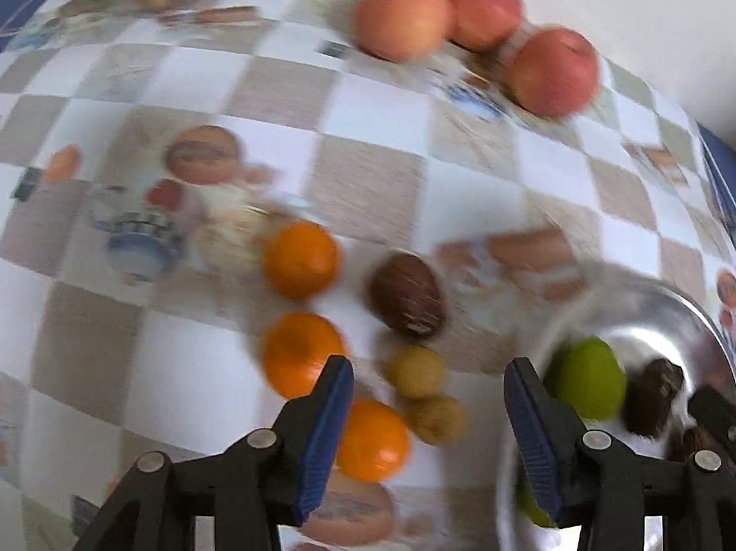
Drawing a vertical divider line midway between the green fruit at (592, 381) and the dark brown fruit at (405, 298), which side of it is the dark brown fruit at (405, 298) on, right or left?
Left.
Drag the steel bowl at (641, 318) horizontally toward the nearest side edge of the frame. Which of its sides is at the front, left or right?
Right.
Viewed from the camera, which direction does the green fruit at (592, 381) move if it trades places with the dark brown fruit at (405, 298): left or right?
Left.
